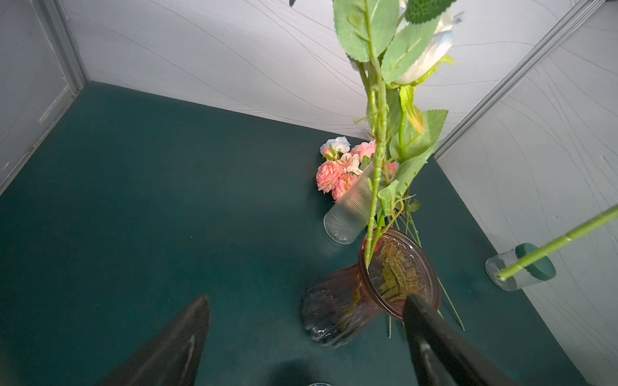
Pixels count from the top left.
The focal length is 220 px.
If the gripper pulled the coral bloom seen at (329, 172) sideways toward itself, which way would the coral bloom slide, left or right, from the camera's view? left
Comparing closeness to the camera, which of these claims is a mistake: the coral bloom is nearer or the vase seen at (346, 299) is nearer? the coral bloom is nearer
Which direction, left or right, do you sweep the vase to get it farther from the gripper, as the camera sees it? right
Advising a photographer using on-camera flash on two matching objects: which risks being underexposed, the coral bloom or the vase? the coral bloom
